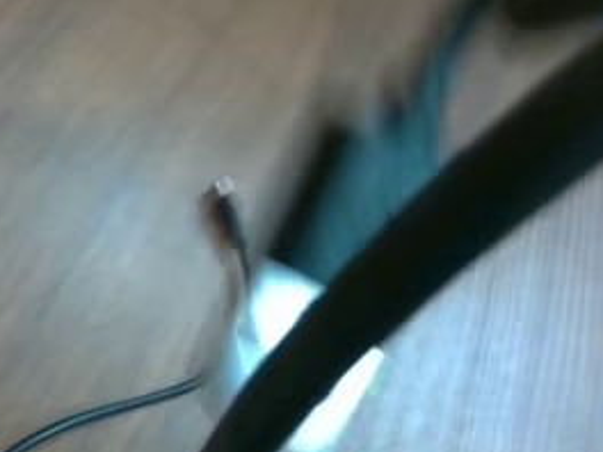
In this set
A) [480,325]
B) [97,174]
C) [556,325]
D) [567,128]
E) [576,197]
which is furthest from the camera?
[576,197]

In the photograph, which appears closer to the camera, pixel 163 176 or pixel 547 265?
pixel 163 176

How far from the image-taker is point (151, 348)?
254 millimetres

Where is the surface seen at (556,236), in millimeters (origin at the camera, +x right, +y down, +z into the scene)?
(133, 7, 436)

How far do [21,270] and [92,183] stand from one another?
4.7cm

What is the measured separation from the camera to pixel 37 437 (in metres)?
0.215

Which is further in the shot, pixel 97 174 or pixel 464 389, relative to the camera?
pixel 464 389

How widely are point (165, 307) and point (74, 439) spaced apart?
0.201 ft

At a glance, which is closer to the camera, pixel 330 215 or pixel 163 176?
pixel 163 176

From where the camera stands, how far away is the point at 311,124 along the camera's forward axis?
0.356 meters

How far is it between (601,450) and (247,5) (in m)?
0.272

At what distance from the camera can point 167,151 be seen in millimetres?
296

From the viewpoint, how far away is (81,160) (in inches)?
10.61

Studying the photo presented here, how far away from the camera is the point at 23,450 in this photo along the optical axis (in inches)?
8.30

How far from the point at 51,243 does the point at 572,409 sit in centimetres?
26.4

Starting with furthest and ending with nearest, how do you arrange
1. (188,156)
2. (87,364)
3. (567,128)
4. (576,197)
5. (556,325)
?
(576,197), (556,325), (188,156), (87,364), (567,128)

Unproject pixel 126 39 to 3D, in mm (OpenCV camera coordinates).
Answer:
(-73, -78, 310)

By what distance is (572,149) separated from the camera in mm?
56

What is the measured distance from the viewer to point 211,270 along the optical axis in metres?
0.284

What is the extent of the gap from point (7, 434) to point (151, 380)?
55 mm

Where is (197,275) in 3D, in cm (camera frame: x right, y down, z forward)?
(-4.0, 1.9, 27.9)

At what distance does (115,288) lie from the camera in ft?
0.837

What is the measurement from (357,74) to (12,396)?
246mm
